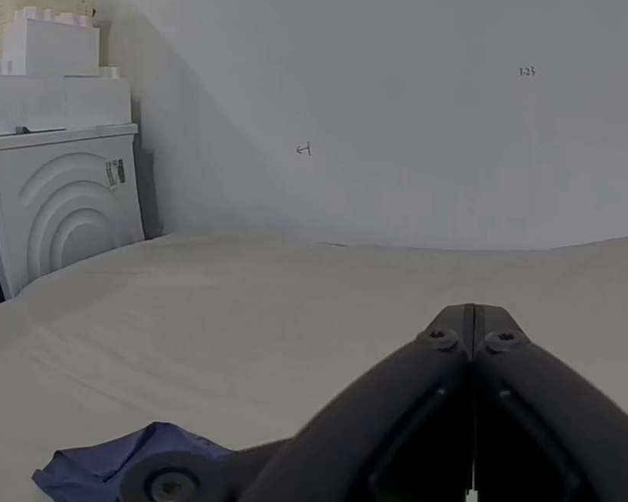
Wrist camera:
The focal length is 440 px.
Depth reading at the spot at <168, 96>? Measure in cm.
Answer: 146 cm
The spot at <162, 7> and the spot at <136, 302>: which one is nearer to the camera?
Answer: the spot at <136, 302>
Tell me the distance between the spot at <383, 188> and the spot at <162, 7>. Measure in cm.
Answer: 102 cm
